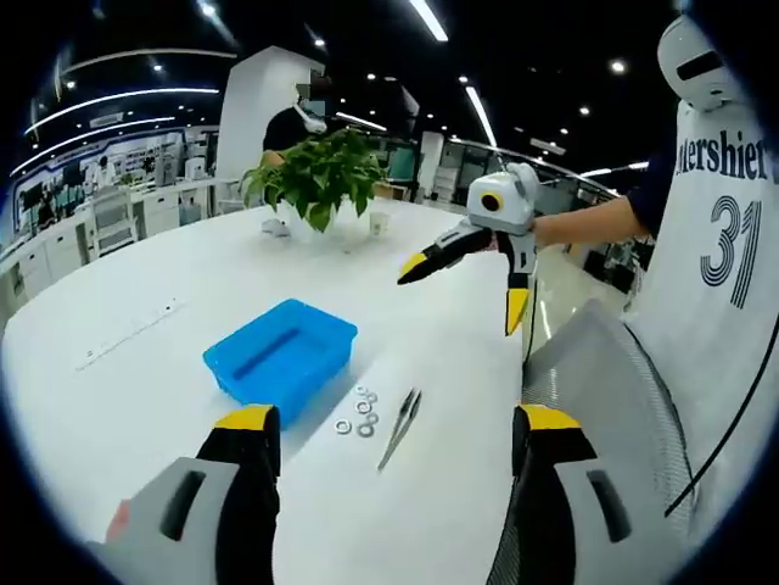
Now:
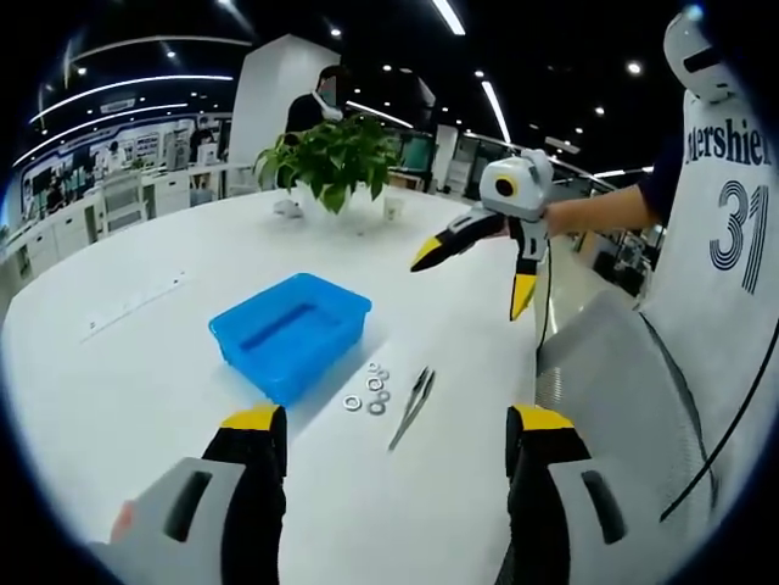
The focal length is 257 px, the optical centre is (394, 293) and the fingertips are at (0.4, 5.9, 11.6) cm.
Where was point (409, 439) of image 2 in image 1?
[397, 459]
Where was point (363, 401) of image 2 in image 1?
[352, 424]
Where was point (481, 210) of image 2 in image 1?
[468, 225]
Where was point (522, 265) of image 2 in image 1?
[514, 279]
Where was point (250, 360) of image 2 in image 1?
[242, 387]
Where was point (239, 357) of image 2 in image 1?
[232, 386]
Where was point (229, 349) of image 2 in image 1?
[223, 378]
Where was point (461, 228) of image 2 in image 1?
[449, 243]
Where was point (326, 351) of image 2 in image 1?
[316, 376]
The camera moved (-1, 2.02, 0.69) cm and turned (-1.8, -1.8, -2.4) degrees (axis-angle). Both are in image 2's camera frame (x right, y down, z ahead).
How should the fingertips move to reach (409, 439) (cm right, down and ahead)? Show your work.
Same point in image 1: (397, 459)
Lens distortion: too large to triangulate
Estimated depth ~ 21.8 cm
Right of the camera ~ 1.4 cm
Down from the camera ~ 13.9 cm
From the fingertips = (right, down, depth) - fingertips = (1.4, 13.9, 21.8) - (0.4, 5.9, 11.6) = (1.0, 8.0, 10.2) cm
Would closing now pinch that exact spot? no
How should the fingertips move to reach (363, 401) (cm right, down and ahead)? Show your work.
Same point in image 1: (352, 424)
Lens distortion: too large to triangulate
Estimated depth ~ 24.9 cm
Right of the camera ~ -3.2 cm
Down from the camera ~ 11.2 cm
From the fingertips = (right, down, depth) - fingertips = (-3.2, 11.2, 24.9) - (0.4, 5.9, 11.6) = (-3.6, 5.3, 13.3) cm
Would closing now pinch that exact spot? no
